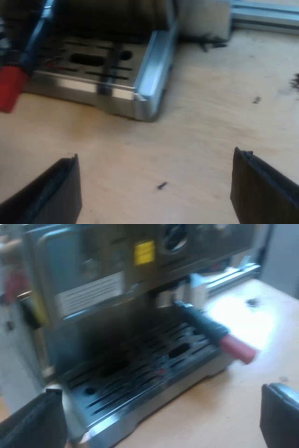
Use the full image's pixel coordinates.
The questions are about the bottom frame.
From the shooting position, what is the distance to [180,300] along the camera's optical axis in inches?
17.65

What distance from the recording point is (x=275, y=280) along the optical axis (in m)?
1.351

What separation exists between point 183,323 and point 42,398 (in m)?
0.464

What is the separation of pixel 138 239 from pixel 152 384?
0.231m

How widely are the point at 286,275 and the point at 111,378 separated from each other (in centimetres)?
119.0

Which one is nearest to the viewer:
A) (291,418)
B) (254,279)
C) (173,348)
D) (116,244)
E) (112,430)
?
(291,418)

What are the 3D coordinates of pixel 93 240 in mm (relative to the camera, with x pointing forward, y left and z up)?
(257, 54, 93)

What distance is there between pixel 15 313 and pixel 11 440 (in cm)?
40.0

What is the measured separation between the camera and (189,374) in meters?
0.470

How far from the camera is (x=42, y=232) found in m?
0.230

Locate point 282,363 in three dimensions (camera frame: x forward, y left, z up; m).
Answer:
(0.557, -0.252, -0.039)

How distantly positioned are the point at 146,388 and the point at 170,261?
199 millimetres

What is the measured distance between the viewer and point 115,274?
0.290 meters

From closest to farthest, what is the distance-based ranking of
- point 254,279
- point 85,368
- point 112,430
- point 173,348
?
point 112,430
point 85,368
point 173,348
point 254,279

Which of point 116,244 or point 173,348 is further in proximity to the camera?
point 173,348

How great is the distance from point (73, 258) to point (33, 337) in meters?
0.184

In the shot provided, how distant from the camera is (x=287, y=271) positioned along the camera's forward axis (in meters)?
1.324

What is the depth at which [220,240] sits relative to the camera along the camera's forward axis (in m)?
0.361

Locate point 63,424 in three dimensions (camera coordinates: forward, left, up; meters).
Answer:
(0.119, 0.038, -0.034)

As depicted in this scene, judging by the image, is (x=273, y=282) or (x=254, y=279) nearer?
(x=254, y=279)

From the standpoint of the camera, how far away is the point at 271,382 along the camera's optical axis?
520 mm

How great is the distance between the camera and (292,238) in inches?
47.40

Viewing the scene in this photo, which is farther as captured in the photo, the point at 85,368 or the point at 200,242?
the point at 85,368
